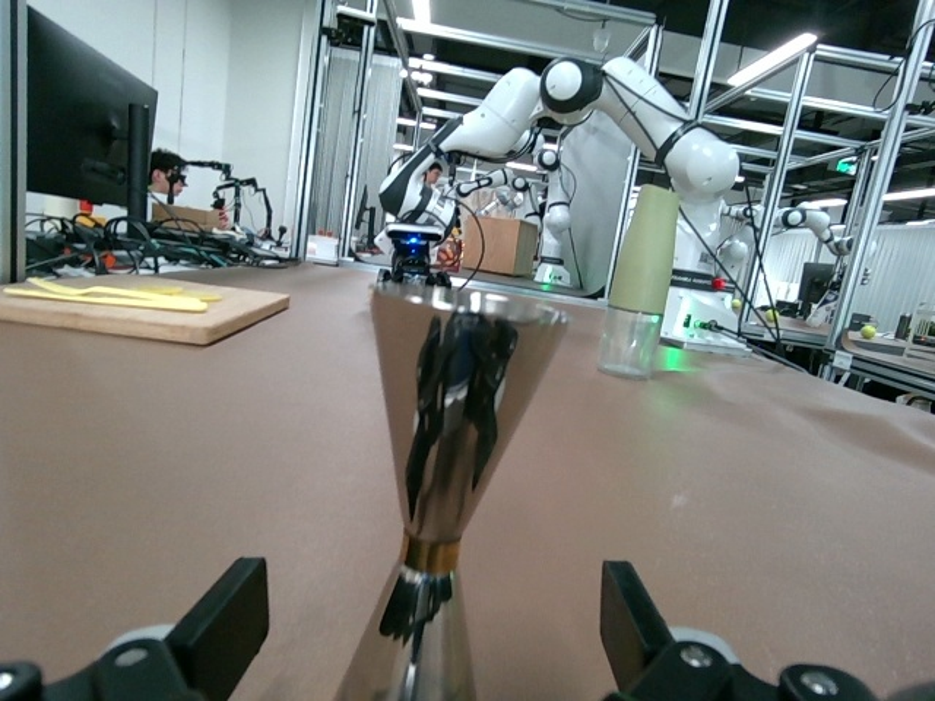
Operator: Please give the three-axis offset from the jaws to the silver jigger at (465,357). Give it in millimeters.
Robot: Right 9 millimeters, up 67 millimeters and back 48 millimeters.
